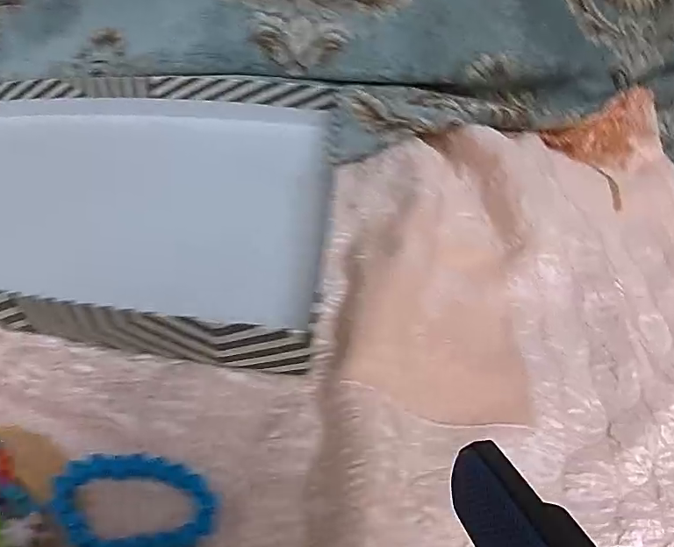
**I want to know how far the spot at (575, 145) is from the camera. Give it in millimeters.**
427 millimeters

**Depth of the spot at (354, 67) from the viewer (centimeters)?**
42.6 centimeters

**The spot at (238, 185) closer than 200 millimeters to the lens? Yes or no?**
No

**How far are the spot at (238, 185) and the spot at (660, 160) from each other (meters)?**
0.374 meters

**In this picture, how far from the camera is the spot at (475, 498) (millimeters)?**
99 millimeters

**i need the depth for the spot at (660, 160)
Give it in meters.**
0.424 meters

